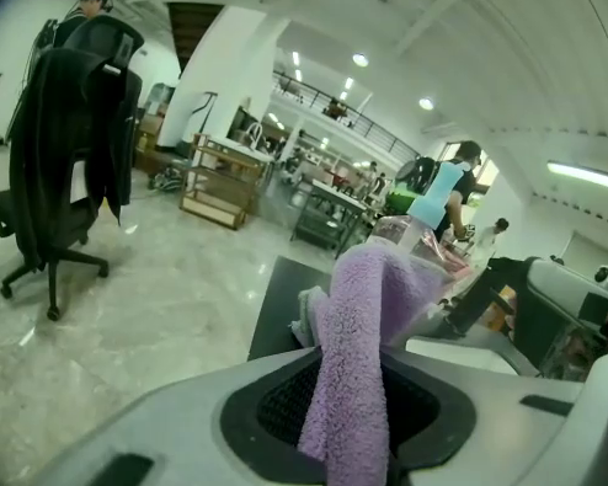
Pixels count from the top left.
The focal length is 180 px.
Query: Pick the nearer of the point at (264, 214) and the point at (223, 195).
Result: The point at (223, 195)
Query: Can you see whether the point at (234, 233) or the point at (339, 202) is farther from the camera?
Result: The point at (339, 202)
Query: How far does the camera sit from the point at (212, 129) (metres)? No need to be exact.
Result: Approximately 2.1 meters
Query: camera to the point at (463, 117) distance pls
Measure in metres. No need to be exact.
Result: Approximately 2.0 meters
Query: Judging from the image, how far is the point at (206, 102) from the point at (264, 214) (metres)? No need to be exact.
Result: Approximately 2.0 meters
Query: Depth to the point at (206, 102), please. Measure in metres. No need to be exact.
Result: Approximately 2.4 meters
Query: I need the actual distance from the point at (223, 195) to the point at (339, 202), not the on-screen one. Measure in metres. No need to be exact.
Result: Approximately 1.4 meters
